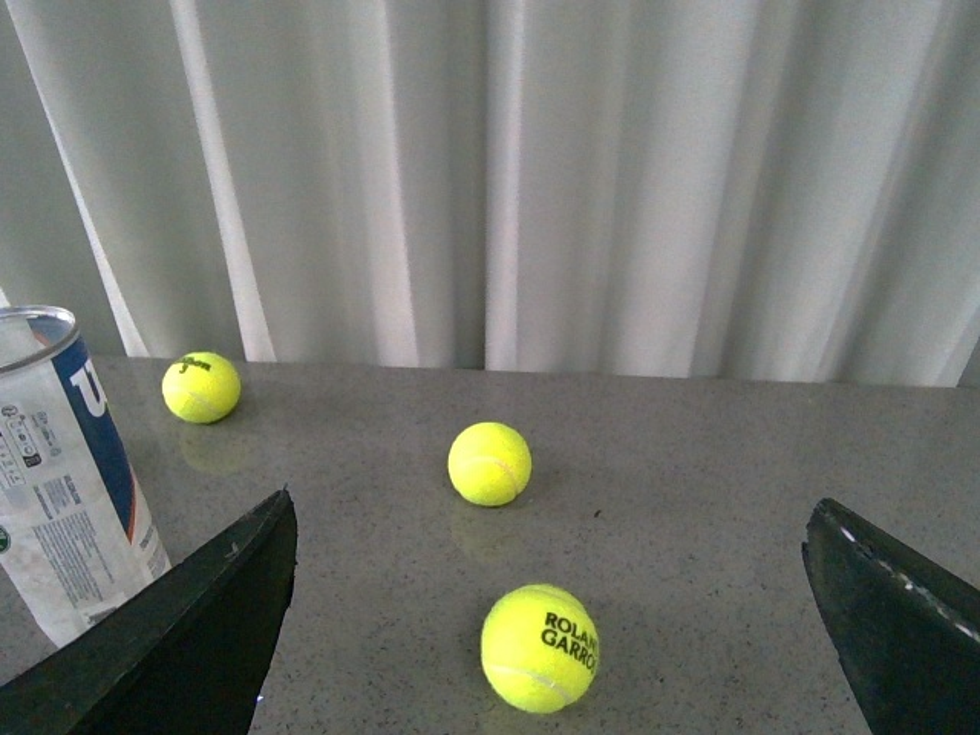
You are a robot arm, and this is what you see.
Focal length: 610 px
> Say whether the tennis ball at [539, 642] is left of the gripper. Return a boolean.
False
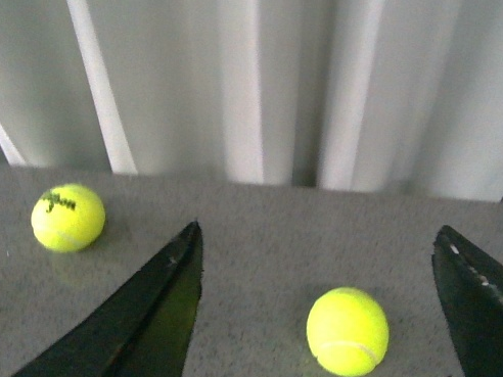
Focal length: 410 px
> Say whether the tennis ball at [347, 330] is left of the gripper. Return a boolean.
False
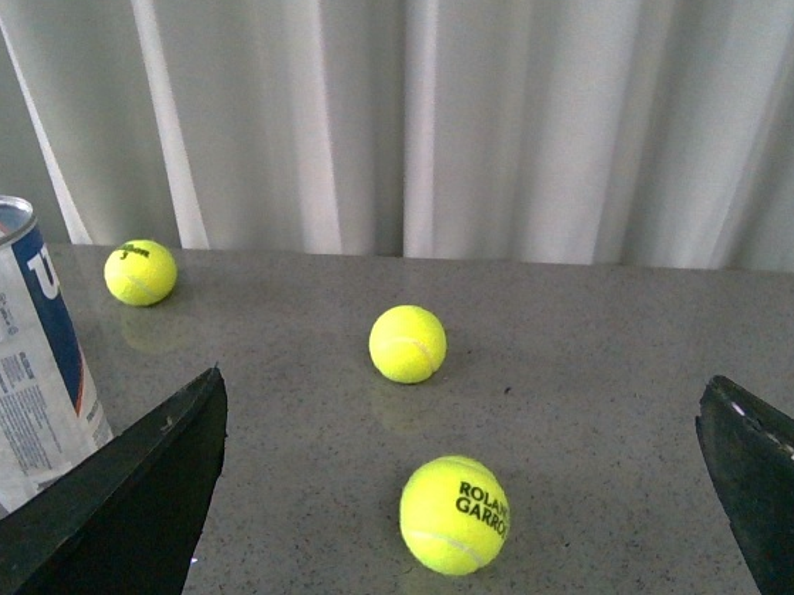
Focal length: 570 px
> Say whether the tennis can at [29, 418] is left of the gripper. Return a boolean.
True
